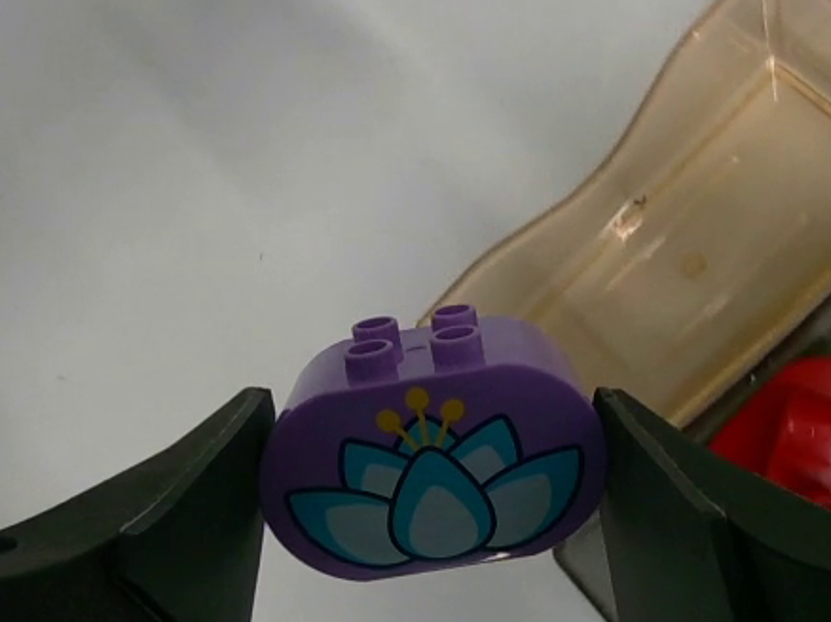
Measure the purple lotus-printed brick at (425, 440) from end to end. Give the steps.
Real size ≈ 5.8 cm
Edges: (262, 465), (592, 415)
Apparent size = √((592 − 262)² + (465 − 415)²) = 334 px
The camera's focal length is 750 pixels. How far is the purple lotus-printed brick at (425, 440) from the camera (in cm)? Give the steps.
Depth = focal length × real size / apparent size = 750 × 5.8 / 334 = 13.0 cm
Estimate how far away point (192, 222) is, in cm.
38.1
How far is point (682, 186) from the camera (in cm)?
28.0
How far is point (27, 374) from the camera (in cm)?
42.5
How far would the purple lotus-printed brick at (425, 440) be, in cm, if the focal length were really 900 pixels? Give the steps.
Depth = focal length × real size / apparent size = 900 × 5.8 / 334 = 15.6 cm
